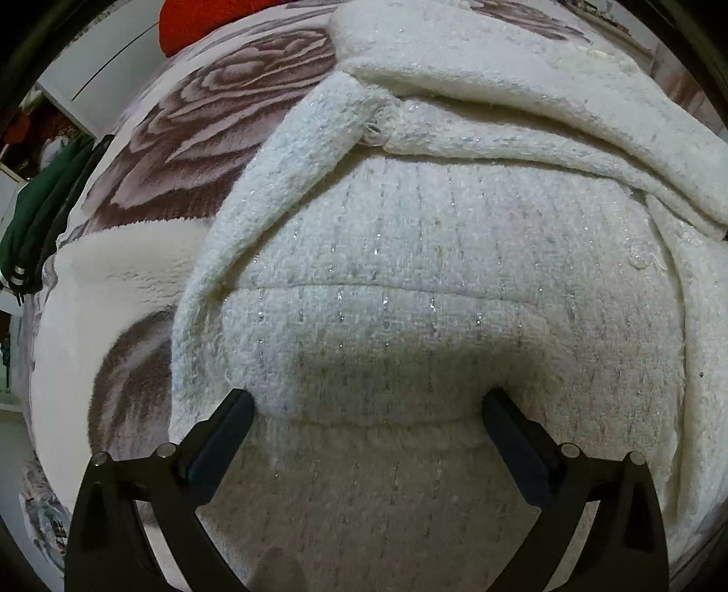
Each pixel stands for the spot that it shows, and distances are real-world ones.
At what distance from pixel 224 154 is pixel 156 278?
93 millimetres

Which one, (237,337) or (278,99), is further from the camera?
(278,99)

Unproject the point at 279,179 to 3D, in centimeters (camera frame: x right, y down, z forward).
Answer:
(-3.7, -5.5, 10.7)

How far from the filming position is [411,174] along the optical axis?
0.384 ft

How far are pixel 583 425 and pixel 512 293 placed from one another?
6.8 cm

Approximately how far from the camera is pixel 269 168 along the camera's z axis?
0.11 metres

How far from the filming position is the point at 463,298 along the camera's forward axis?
97mm

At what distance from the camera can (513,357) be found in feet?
0.31

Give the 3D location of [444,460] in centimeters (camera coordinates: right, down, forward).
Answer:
(3.0, 5.8, 9.1)

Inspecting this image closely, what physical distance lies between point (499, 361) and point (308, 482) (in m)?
0.09

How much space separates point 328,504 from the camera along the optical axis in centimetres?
8.9

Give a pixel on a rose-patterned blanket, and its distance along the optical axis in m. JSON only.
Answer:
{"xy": [219, 104], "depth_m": 0.174}

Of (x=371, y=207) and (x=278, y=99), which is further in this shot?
(x=278, y=99)

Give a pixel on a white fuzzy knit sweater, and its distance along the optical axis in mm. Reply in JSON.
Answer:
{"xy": [455, 254], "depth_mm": 103}

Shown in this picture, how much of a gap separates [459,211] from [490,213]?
1.5 centimetres

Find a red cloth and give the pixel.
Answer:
(195, 22)

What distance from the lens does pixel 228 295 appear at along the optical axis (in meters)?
0.11

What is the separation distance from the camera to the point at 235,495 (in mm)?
89

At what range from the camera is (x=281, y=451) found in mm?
97
